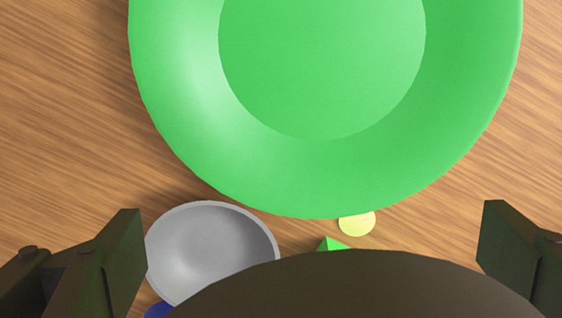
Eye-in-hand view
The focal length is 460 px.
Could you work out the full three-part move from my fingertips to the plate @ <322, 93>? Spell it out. right by one inch / up by one inch / forward by five inches
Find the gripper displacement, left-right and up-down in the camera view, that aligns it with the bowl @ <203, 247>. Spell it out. left by two inches / down by three inches
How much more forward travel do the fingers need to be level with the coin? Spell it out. five inches
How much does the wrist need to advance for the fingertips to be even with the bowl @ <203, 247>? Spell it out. five inches
